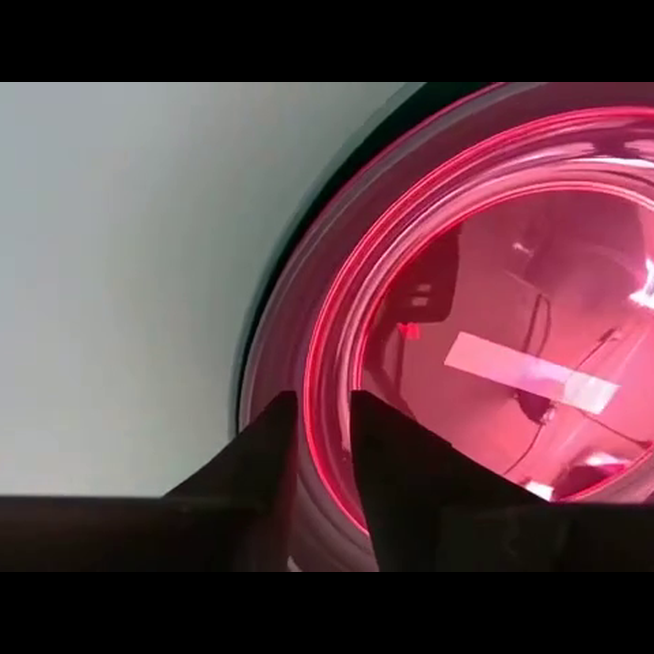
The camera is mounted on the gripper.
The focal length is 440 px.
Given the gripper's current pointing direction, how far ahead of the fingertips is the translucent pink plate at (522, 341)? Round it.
Approx. 3 cm.

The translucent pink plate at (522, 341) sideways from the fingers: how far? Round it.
Should be 7 cm right.

